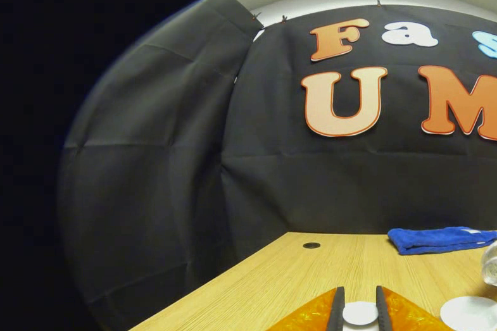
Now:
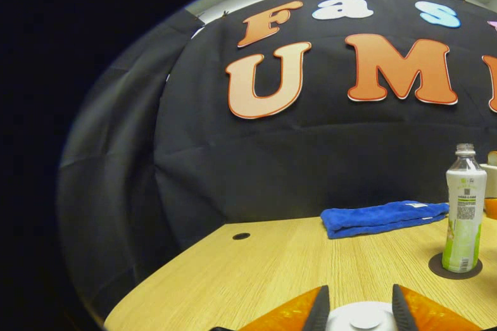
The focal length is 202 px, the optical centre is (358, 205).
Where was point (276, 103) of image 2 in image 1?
[355, 125]
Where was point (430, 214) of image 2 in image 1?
[483, 239]
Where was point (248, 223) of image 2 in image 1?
[314, 234]
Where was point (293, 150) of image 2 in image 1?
[368, 172]
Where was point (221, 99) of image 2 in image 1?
[297, 112]
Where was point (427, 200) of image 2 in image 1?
[479, 228]
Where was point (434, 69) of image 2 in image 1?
[494, 106]
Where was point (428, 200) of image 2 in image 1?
[480, 227]
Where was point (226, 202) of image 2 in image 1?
[293, 211]
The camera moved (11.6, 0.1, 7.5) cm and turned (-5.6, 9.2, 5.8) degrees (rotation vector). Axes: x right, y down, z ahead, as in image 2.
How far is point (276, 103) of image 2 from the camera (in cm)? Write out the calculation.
Match in image 1: (355, 125)
Lens distortion: too large to triangulate
Depth ≈ 54.4 cm
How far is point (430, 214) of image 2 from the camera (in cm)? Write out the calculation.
Match in image 1: (483, 239)
Lens distortion: too large to triangulate
Depth ≈ 57.2 cm
